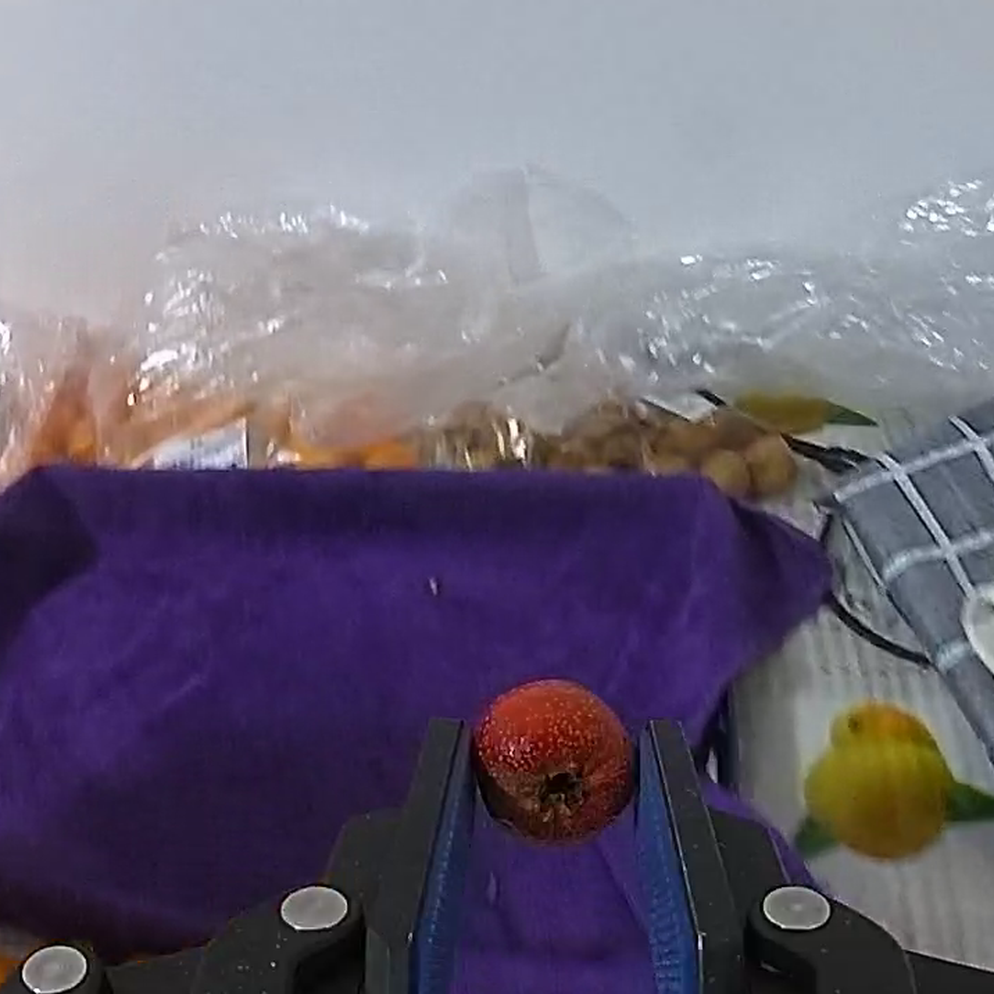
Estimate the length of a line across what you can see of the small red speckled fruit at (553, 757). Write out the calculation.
True size ≈ 2.3 cm
Endpoints: (553, 679), (553, 843)
Apparent size = 843 - 679 = 164 px
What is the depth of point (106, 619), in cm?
33.9
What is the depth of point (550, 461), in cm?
36.9
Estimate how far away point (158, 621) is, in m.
0.336
